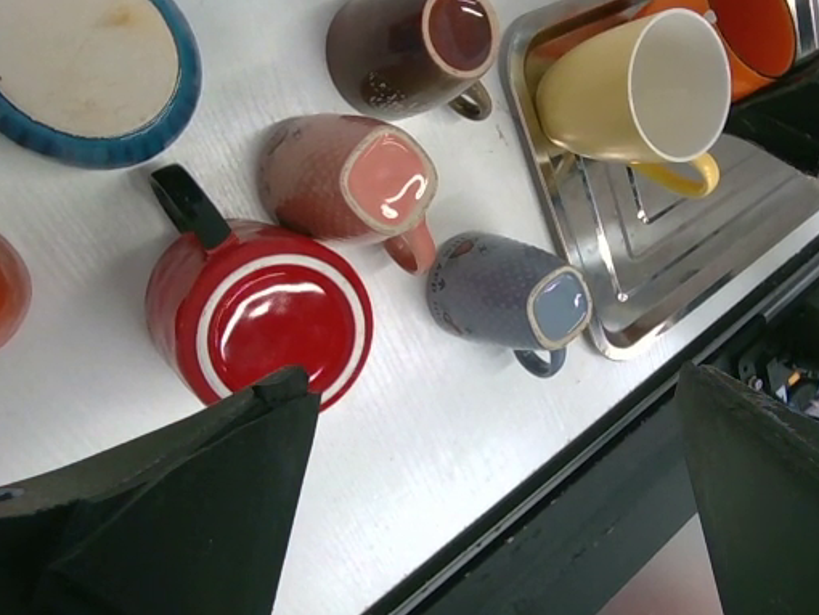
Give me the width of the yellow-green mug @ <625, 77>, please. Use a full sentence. The physical width of the yellow-green mug @ <625, 77> comes out to 10 cm.
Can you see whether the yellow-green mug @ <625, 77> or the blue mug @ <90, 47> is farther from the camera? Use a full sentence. Seen from the camera, of the yellow-green mug @ <625, 77> and the blue mug @ <90, 47> the further one is the yellow-green mug.
